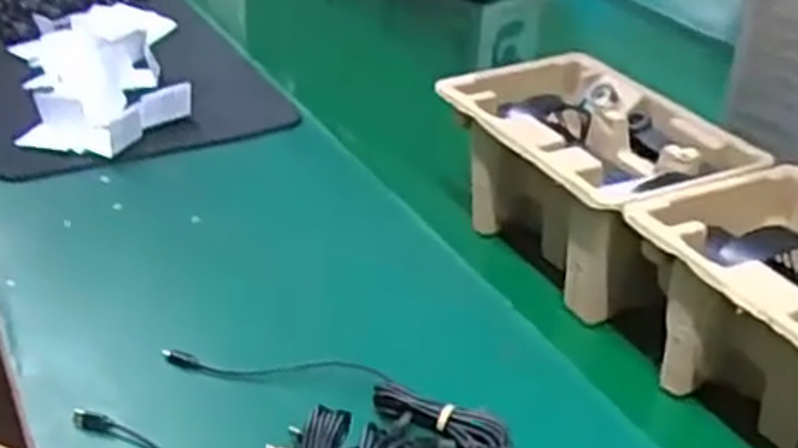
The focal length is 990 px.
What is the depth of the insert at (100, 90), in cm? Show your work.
Opposite edges: (23, 85), (192, 85)
Physical size ≈ 17.9 cm
Apparent size = 192 − 23 = 169 px
Distance = focal length × physical size / apparent size = 990 × 17.9 / 169 = 104.9 cm
